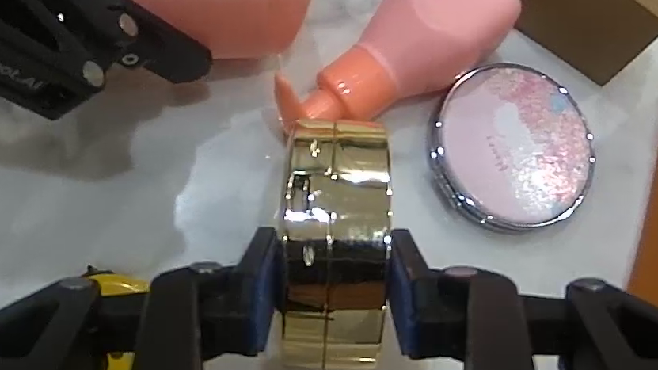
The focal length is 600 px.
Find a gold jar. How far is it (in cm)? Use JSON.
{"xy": [336, 245], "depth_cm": 12.3}
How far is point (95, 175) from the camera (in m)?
0.212
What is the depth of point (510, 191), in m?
0.220
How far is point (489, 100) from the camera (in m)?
0.234
